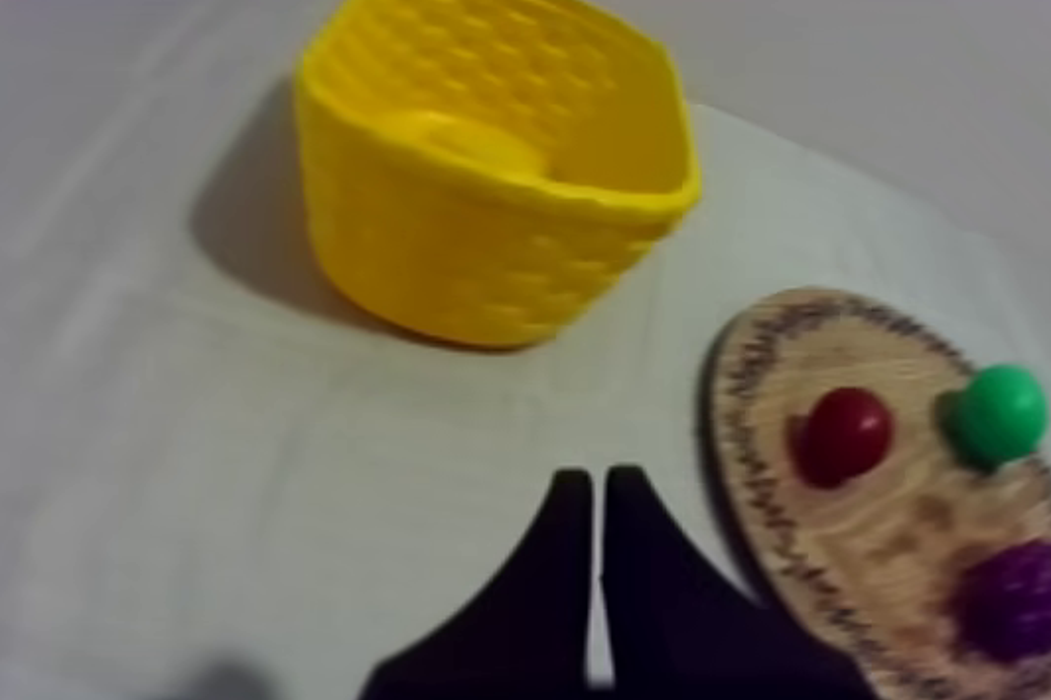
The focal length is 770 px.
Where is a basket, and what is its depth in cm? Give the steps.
Pixel: (460, 265)
Opposite edges: (300, 163), (697, 163)
Apparent size = 697 - 300 = 397 px
True size ≈ 18.4 cm
Depth = focal length × true size / apparent size = 770 × 18.4 / 397 = 35.7 cm
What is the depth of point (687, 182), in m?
0.344
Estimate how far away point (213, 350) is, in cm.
32.1
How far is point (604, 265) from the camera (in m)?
0.353
